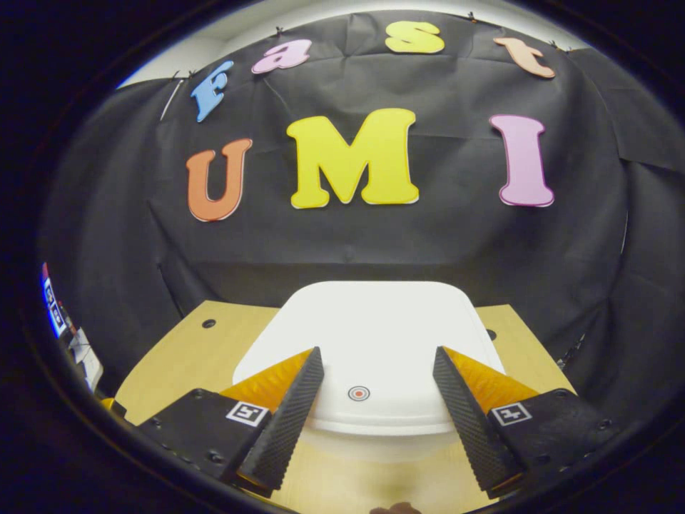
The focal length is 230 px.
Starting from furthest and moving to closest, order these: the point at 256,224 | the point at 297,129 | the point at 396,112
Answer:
the point at 256,224 → the point at 297,129 → the point at 396,112

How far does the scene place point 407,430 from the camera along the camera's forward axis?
0.097 metres

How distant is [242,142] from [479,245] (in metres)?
0.794

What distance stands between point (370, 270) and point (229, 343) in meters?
0.482

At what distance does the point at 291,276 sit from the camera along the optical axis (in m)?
0.695

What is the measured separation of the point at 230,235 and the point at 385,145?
55.8 cm

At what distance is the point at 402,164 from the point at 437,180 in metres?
0.101

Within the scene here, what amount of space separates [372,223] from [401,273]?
17.4 cm

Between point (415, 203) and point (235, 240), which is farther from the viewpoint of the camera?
point (235, 240)

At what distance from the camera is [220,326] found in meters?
0.648

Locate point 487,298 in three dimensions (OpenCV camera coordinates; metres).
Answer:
(0.437, 0.142, 0.586)

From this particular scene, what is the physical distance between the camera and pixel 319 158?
0.561 meters

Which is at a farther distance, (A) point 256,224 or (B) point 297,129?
(A) point 256,224

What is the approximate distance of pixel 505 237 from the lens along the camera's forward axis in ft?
1.621

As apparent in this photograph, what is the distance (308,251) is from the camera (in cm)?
65.5

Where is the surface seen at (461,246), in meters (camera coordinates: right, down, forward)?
(0.308, -0.033, 0.542)

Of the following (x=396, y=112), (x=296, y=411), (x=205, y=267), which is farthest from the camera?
(x=205, y=267)

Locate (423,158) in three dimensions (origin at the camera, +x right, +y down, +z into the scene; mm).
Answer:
(191, -283, 497)

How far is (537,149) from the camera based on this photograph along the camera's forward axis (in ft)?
1.199

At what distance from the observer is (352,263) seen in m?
0.632

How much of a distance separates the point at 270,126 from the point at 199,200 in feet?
1.207

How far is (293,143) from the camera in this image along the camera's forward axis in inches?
22.32

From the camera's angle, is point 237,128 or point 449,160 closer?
point 449,160
